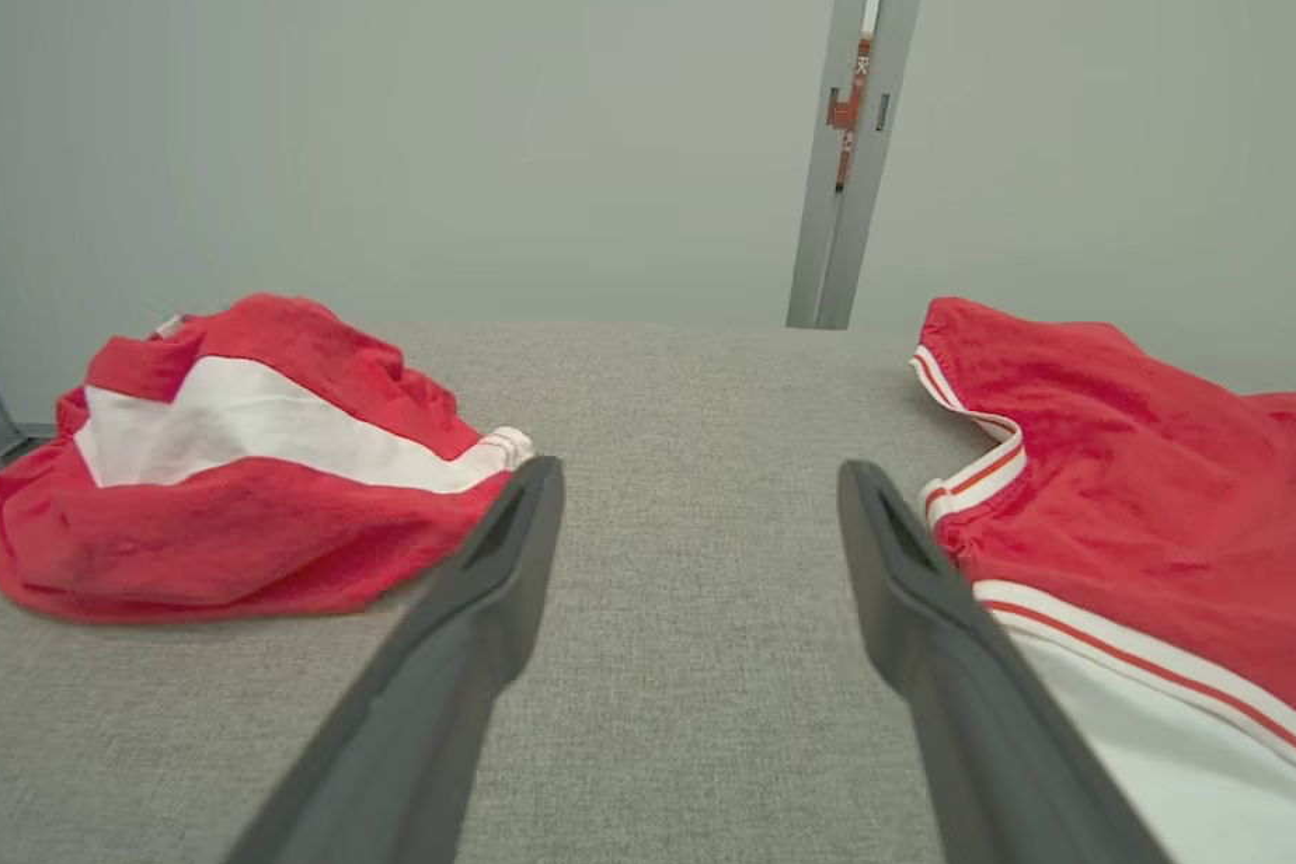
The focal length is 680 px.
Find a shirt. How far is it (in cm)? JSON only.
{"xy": [1254, 551], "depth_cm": 25.8}
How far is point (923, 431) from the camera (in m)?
0.36
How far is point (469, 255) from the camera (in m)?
0.75
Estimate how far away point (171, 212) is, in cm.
70.1
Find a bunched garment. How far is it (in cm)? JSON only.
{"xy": [244, 453], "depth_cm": 21.3}
